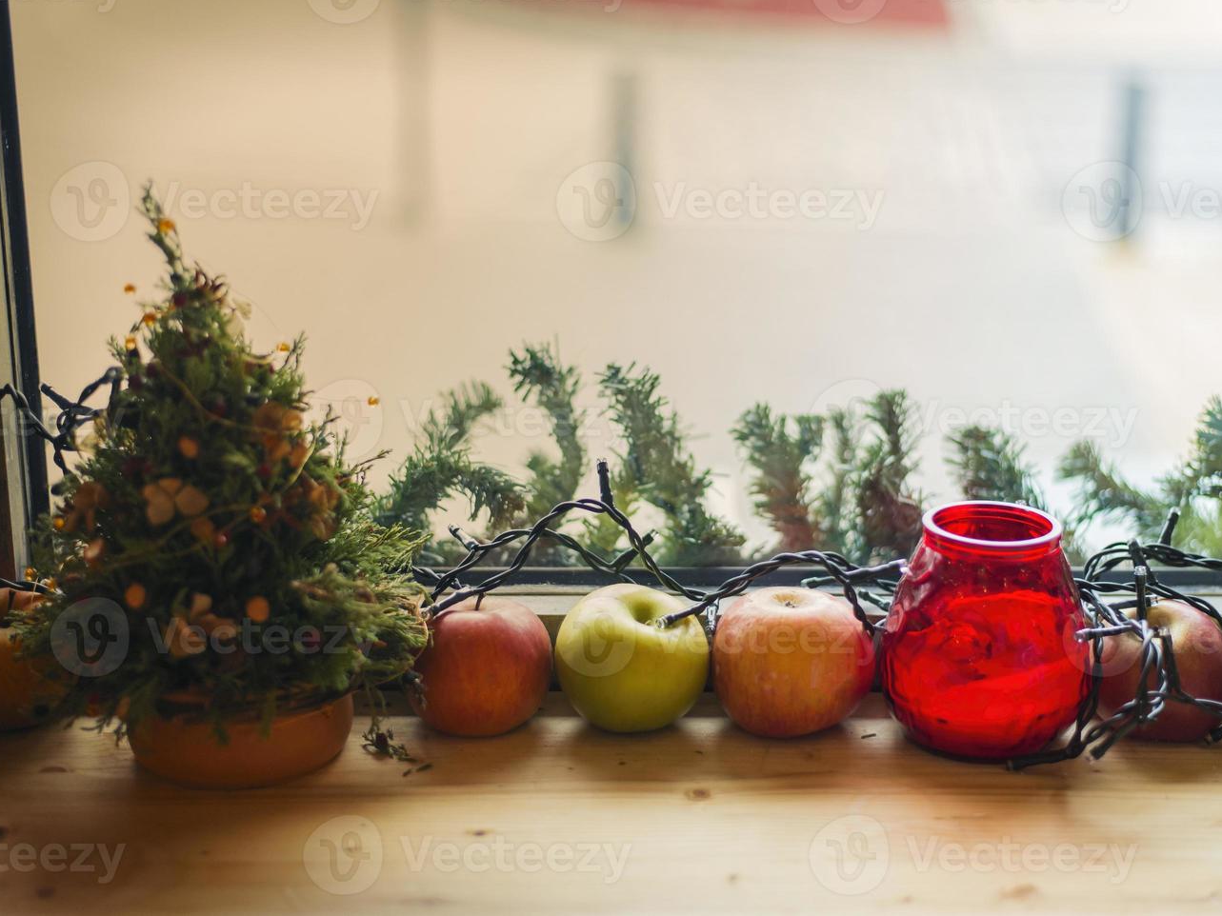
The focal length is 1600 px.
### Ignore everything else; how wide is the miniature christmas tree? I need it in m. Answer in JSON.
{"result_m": 0.158}

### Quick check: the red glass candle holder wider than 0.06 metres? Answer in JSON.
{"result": true}

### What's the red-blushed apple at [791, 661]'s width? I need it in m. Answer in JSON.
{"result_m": 0.076}

